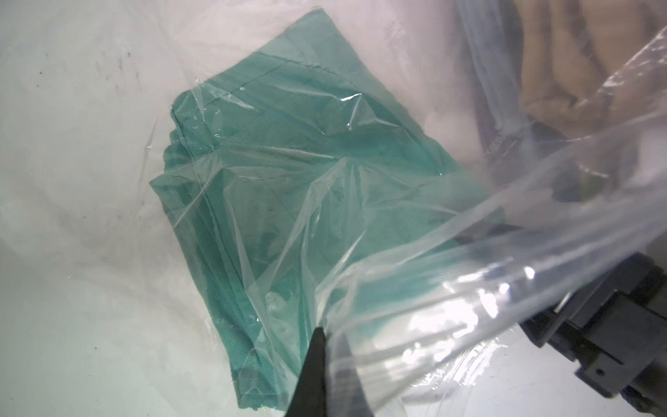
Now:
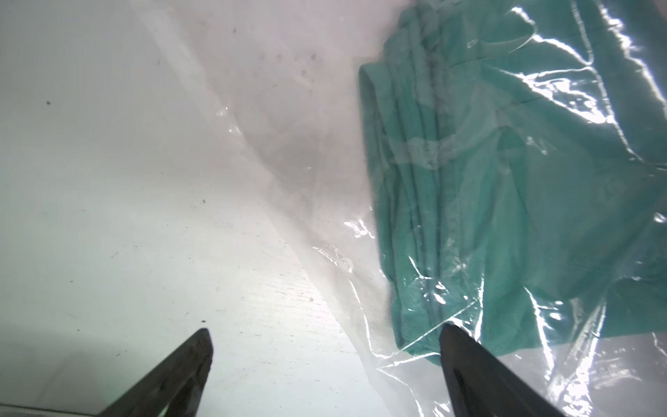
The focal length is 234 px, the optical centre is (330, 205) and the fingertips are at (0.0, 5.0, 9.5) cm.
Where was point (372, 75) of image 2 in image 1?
[160, 183]
